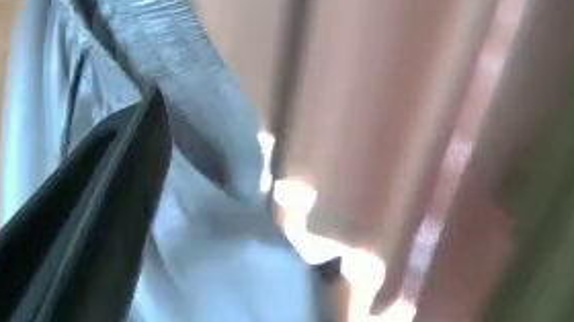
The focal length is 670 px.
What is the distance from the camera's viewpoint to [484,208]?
808mm

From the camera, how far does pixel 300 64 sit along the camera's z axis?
3.271 feet

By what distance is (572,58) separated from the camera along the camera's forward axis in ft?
2.108

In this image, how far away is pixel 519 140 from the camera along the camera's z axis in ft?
2.379

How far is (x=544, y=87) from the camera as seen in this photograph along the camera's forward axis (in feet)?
2.203
